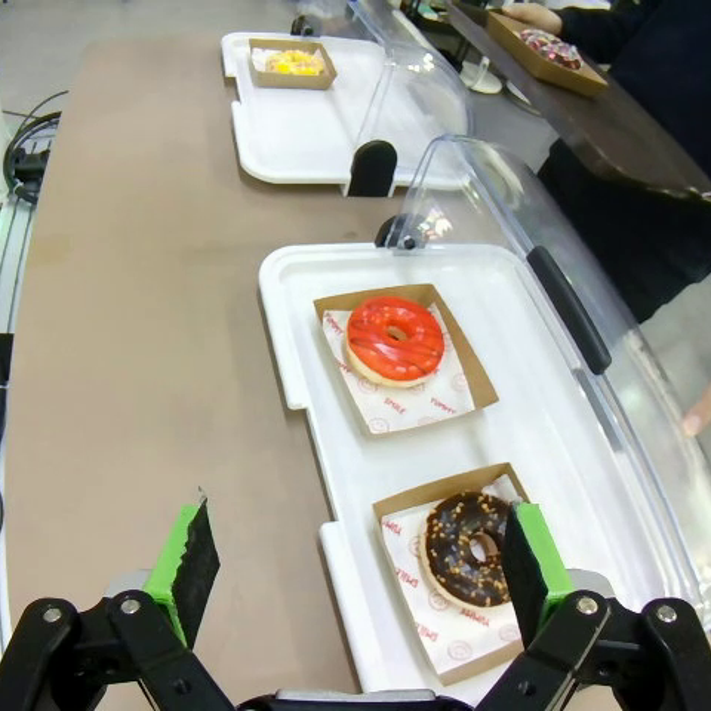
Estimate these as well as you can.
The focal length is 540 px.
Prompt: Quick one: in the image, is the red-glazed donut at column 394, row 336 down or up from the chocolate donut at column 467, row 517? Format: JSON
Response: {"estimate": "up"}

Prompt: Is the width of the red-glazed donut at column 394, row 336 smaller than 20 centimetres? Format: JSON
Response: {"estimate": true}

